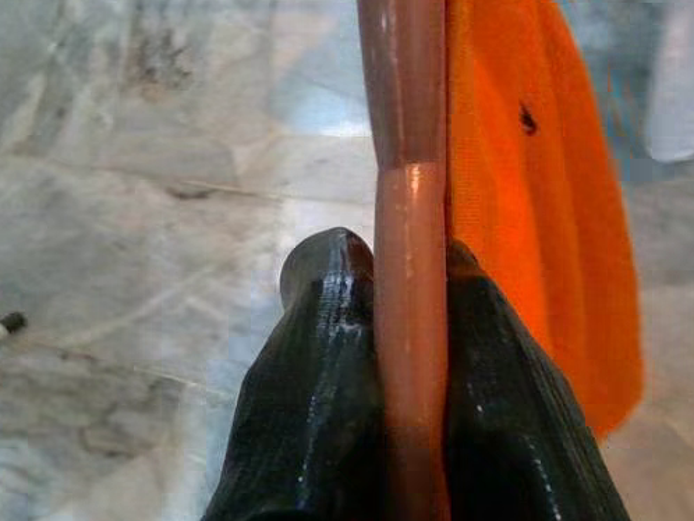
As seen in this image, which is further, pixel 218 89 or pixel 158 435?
pixel 218 89

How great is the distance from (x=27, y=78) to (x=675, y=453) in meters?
1.241

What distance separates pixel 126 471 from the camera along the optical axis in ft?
2.479

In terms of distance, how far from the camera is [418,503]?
0.061 m

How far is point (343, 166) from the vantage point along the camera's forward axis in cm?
87.7

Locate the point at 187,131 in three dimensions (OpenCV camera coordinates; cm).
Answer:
(-27.5, -22.2, 95.9)

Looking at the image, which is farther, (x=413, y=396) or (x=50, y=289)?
(x=50, y=289)

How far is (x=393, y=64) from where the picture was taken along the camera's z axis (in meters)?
0.066

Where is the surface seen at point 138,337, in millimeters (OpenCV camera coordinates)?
(-306, 113, 826)

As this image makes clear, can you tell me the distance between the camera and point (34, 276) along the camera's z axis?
89.6 centimetres

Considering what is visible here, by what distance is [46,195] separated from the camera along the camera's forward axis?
95.6 centimetres

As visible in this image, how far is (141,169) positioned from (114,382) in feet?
1.166

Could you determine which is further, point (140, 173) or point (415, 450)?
point (140, 173)

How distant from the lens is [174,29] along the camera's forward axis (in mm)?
1071

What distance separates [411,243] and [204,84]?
1.019 metres

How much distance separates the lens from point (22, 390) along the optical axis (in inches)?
32.65

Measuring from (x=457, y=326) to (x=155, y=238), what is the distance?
879 millimetres

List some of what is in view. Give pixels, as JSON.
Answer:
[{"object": "brown hanger rod", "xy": [399, 121]}]
